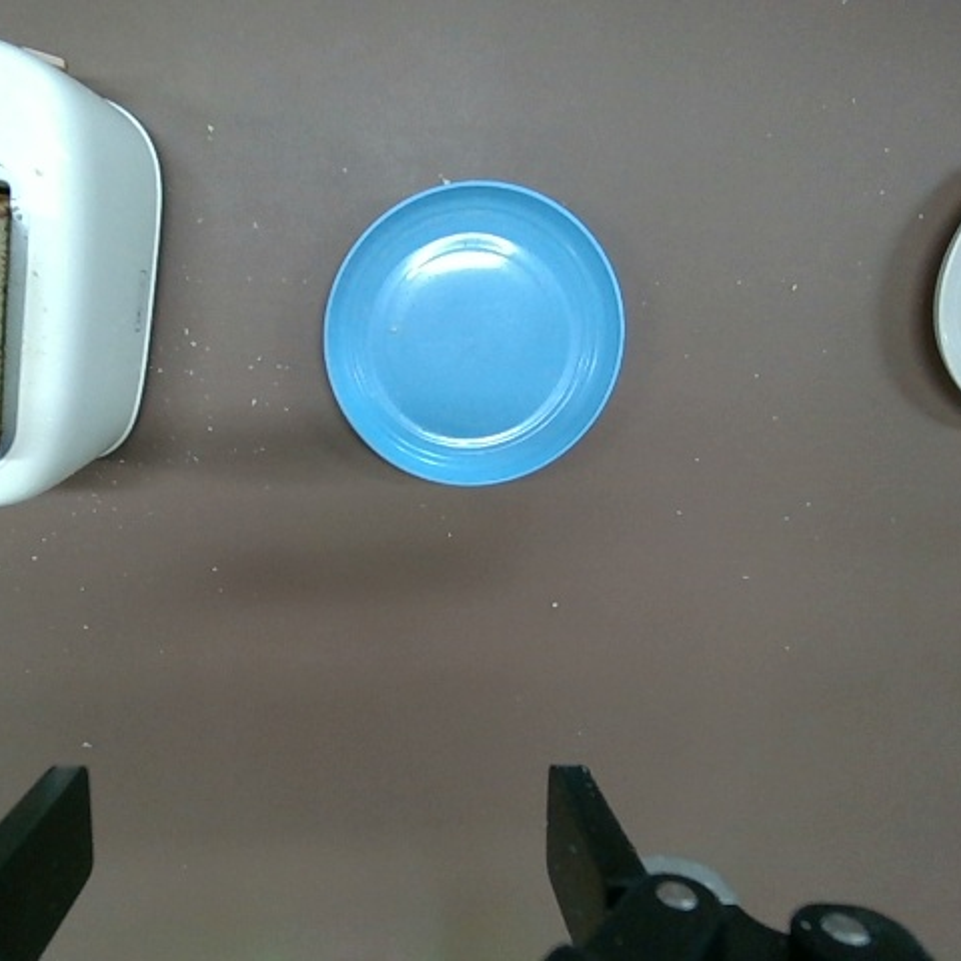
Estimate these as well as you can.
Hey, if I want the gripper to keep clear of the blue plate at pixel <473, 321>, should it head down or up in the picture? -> down
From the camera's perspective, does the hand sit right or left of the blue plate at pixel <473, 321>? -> left
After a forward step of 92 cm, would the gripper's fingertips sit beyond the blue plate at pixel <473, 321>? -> yes
